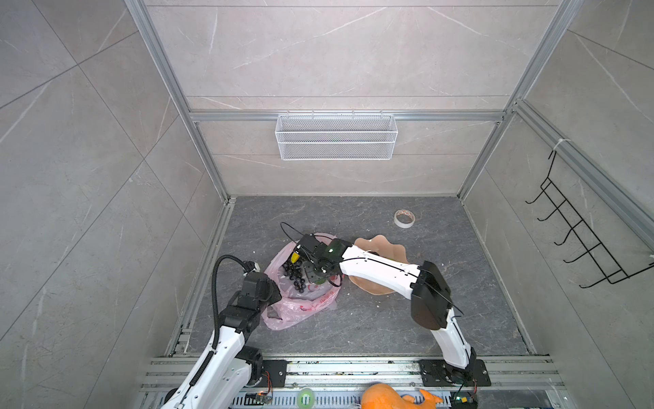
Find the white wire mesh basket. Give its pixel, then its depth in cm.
(298, 141), 89.4 cm
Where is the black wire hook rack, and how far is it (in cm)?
(558, 200), 75.1 cm
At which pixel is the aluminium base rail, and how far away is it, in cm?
(160, 375), 76.3 cm
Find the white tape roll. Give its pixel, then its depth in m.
(397, 223), 1.108 m
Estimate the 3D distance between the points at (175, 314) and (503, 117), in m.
1.417
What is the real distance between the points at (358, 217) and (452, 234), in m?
0.419
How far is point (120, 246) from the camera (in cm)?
65.7
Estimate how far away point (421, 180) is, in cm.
119.2
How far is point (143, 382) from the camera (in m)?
0.744
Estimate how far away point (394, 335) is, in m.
0.826
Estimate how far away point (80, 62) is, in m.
0.554
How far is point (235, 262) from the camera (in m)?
0.690
